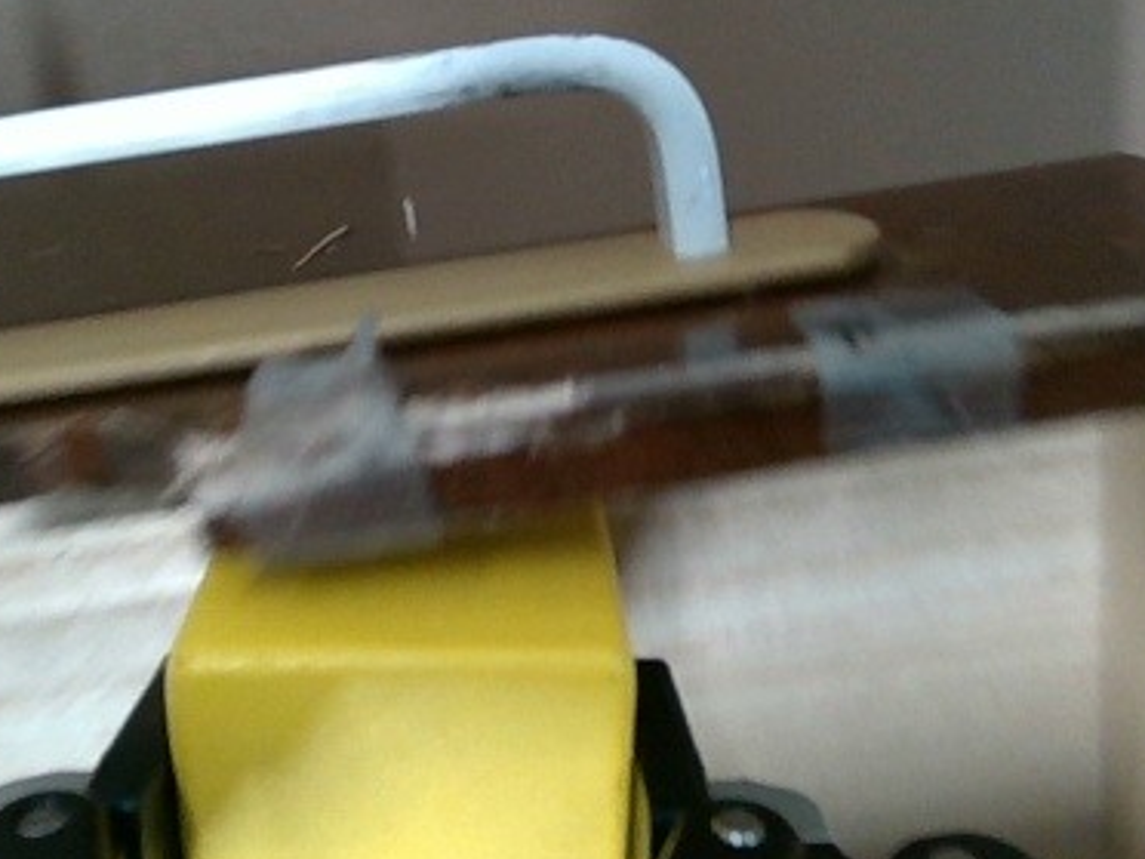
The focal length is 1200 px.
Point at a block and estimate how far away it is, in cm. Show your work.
Position in the image: (407, 777)
Edge pixels: (184, 801), (631, 761)
Span in the image = sqrt((631 - 184)^2 + (801 - 761)^2) = 449 px
Physical span ≈ 4.8 cm
Depth = focal length * physical span / span in the image = 1200 * 4.8 / 449 = 12.8 cm
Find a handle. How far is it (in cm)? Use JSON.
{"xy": [124, 140], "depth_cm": 14.5}
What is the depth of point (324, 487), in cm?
12.0
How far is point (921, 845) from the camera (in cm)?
11.1
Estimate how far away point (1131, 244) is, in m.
0.140
